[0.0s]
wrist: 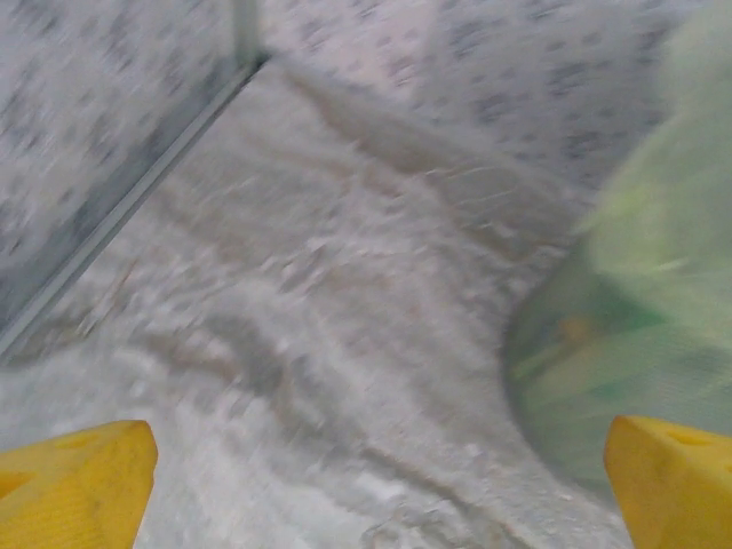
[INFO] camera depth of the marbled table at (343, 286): 41.6 cm
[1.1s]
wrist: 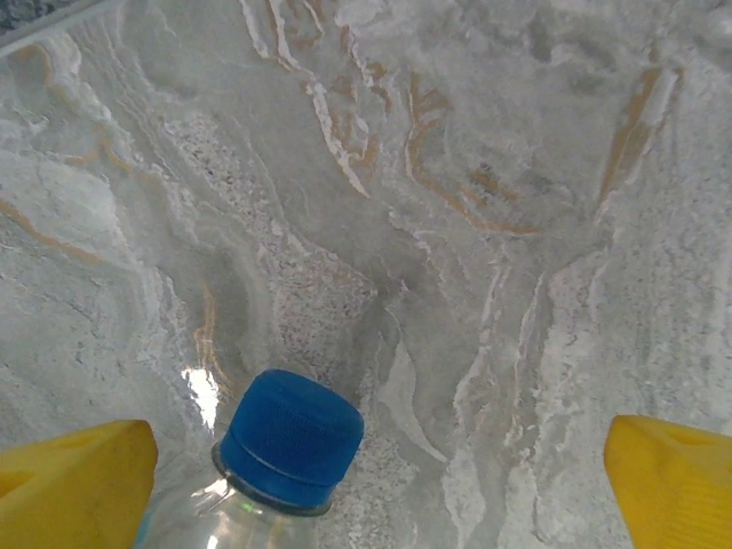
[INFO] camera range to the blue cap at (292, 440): 9.6 cm
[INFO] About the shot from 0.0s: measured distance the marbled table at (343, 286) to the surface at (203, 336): 12.9 cm
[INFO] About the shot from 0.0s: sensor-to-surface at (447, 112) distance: 55.7 cm
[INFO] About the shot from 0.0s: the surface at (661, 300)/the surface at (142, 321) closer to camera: The surface at (661, 300)
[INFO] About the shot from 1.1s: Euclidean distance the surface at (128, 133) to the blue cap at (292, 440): 11.6 cm
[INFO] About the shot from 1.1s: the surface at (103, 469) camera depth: 7.8 cm
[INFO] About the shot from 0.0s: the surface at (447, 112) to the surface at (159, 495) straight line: 49.7 cm
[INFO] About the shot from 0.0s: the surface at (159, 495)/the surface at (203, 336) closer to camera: The surface at (159, 495)
